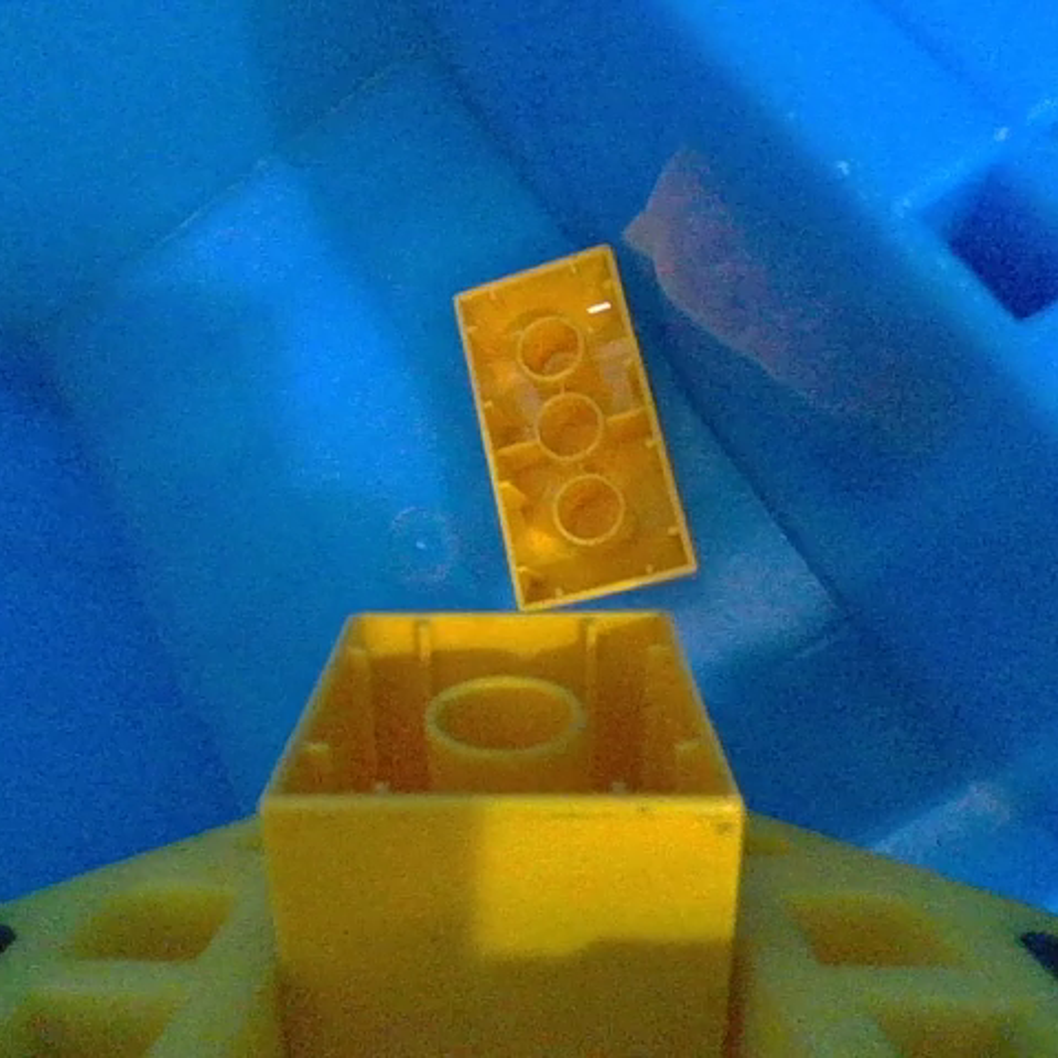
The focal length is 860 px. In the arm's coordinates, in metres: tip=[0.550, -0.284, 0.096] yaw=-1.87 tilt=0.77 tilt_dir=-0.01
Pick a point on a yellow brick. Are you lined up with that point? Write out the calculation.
Yellow brick: at (499, 772)
Where the gripper would land if it went straight down: (509, 843)
Error right in the picture ≈ 0.007 m
Error up in the picture ≈ 0.007 m
Picture right, in the arm's axes = (cos(yaw), sin(yaw)) = (cos(-1.87), sin(-1.87)) = (-0.295, -0.956)
Picture up, in the arm's axes = (-sin(yaw), cos(yaw)) = (0.956, -0.295)
Move = error right × picture right + error up × picture up = 0.007 × (-0.295, -0.956) + 0.007 × (0.956, -0.295) = (0.005, -0.009) m
Target = tip + move = (0.550, -0.284) + (0.005, -0.009) = (0.555, -0.293) m
Distance to move = √(0.005² + (-0.009)²) = 0.010 m
Lined up (within 0.02 m)? 0.010 < 0.02, so yes
